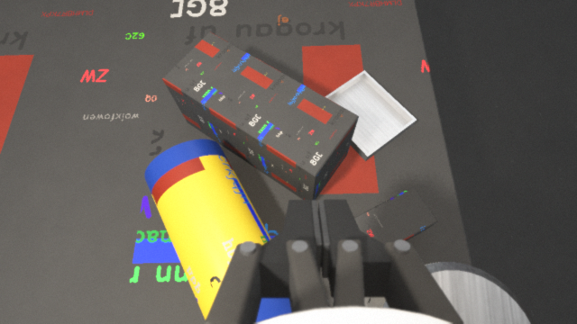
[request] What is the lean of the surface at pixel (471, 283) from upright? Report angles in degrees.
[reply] roughly 90 deg
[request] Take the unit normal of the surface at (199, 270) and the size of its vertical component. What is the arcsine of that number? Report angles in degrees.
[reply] roughly 54 deg
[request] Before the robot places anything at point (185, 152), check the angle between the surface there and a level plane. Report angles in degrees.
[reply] roughly 12 deg
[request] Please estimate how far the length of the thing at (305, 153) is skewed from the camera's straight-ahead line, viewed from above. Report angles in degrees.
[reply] roughly 51 deg
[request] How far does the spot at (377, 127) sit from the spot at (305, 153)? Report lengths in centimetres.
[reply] roughly 10.8 cm
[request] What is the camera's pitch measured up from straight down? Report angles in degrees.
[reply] roughly 23 deg
